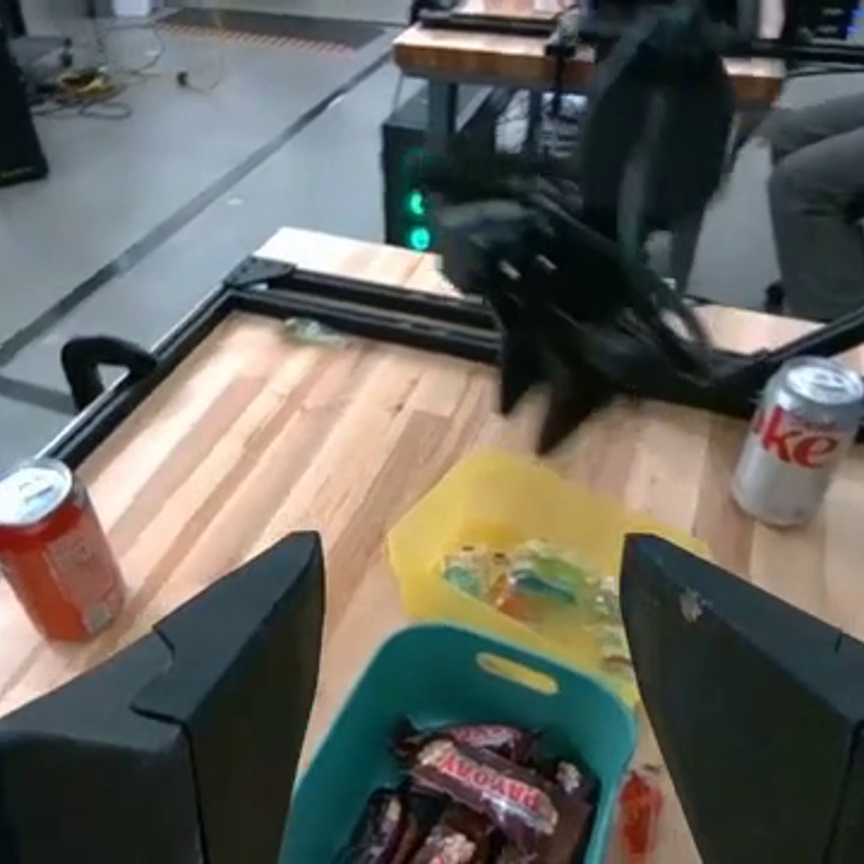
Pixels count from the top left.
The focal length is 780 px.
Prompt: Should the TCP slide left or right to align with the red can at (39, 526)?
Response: Left

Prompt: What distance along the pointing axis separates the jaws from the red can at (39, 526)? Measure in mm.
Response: 315 mm

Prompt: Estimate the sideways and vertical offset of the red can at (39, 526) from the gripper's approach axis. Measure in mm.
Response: 230 mm to the left, 150 mm down

